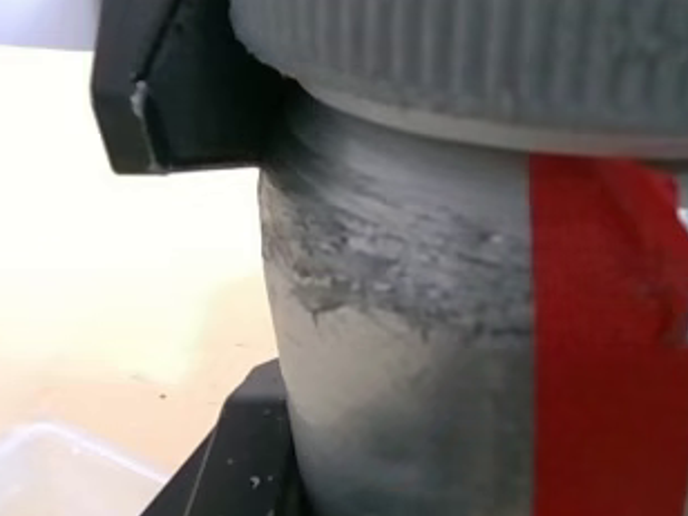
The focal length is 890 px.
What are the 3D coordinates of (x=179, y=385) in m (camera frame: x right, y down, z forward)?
(-0.057, 0.045, 0.319)

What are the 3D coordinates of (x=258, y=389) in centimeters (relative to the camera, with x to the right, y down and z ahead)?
(-0.7, 1.2, 7.8)

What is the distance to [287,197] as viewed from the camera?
63 mm

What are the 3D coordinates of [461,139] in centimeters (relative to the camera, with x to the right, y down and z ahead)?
(0.7, -0.7, 5.4)

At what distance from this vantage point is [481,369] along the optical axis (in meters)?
0.06

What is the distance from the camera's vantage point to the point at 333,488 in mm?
65

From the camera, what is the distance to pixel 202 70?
0.207 feet

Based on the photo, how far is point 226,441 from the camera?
0.07 metres

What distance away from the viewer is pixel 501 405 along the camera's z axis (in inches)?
2.17

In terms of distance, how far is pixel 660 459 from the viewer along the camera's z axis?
0.178 feet

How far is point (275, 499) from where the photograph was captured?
0.218ft

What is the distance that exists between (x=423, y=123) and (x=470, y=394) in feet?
0.06

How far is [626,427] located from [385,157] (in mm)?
23

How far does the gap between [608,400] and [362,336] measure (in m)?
0.02

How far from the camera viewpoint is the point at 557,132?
0.05m
